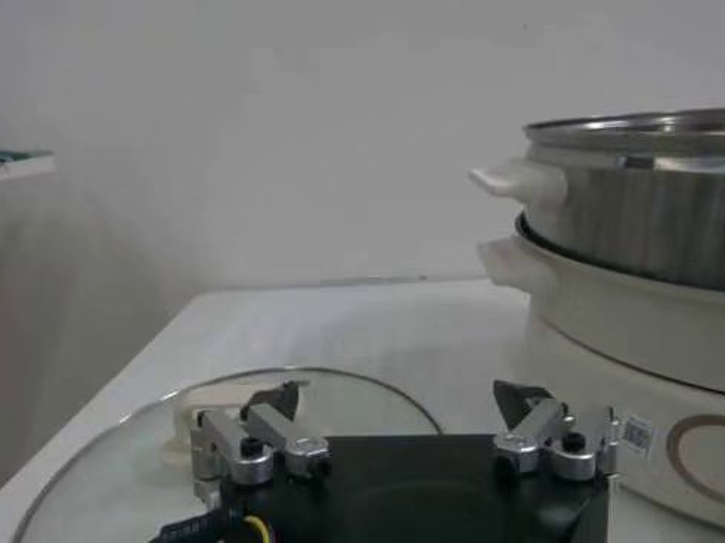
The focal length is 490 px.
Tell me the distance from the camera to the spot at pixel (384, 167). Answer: Approximately 0.649 m
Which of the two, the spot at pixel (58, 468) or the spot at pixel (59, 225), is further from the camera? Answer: The spot at pixel (59, 225)
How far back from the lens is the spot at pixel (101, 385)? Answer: Approximately 0.775 m
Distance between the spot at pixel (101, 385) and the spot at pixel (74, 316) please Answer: Approximately 0.121 m
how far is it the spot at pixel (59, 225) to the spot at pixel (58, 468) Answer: Approximately 0.438 m
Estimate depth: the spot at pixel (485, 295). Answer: Approximately 0.632 m
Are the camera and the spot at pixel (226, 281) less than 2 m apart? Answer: Yes
